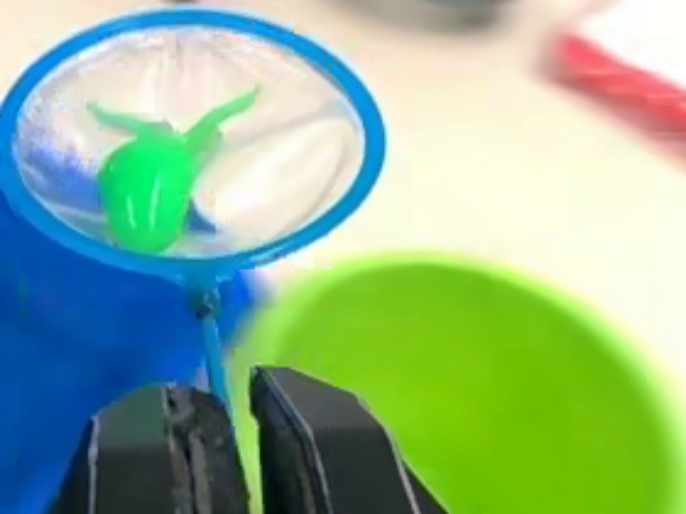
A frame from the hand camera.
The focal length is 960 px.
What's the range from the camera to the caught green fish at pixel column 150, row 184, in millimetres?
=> The distance from the camera to the caught green fish at pixel column 150, row 184 is 183 mm.
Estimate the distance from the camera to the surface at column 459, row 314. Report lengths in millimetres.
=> The surface at column 459, row 314 sits 258 mm from the camera.
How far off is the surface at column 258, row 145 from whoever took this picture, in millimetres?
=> The estimated depth of the surface at column 258, row 145 from the camera is 192 mm.
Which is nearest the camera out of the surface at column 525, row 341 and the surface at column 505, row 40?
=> Checking the surface at column 525, row 341 against the surface at column 505, row 40, the one with less depth is the surface at column 525, row 341.
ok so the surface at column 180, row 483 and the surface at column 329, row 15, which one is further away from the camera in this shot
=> For the surface at column 180, row 483 versus the surface at column 329, row 15, the deeper object is the surface at column 329, row 15.
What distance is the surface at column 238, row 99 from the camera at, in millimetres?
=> The camera is separated from the surface at column 238, row 99 by 196 mm.
